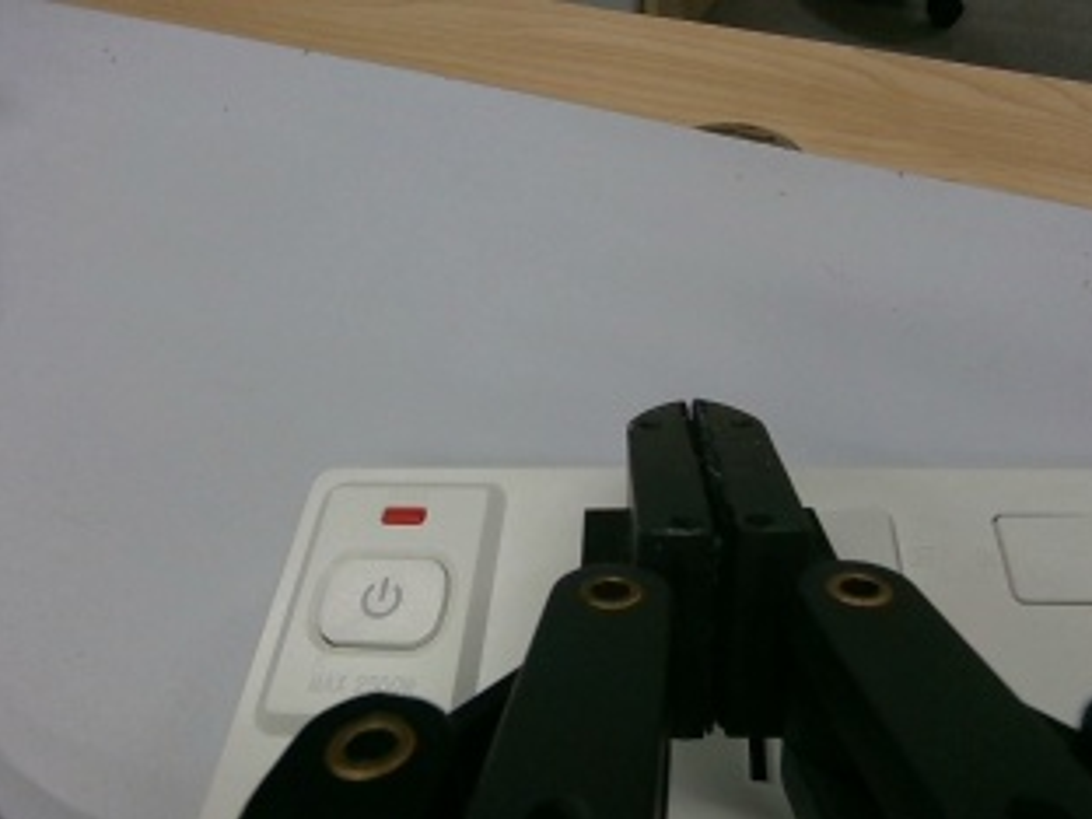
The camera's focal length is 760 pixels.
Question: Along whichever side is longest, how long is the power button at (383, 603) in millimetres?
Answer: 18 mm

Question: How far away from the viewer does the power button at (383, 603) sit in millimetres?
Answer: 108 mm

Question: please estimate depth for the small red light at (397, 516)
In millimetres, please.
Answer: 116 mm

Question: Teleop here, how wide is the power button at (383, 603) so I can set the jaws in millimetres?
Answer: 13 mm

